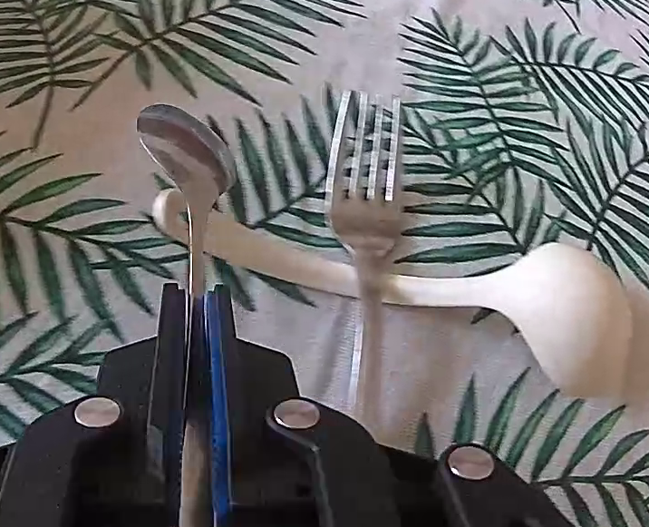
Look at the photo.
Relative to the camera, the surface at column 59, row 29 sits at a depth of 21 centimeters.
From the lens, the surface at column 518, row 24 is about 27 centimeters away.
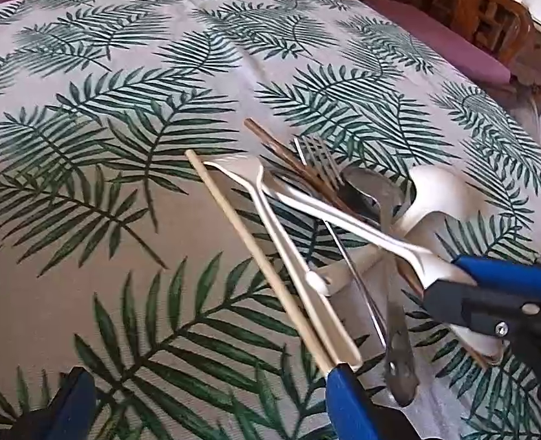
Relative to the camera, the surface at column 495, row 170 sits at a depth of 33 centimeters.
From the lens, the surface at column 225, row 75 is about 33 centimeters away.
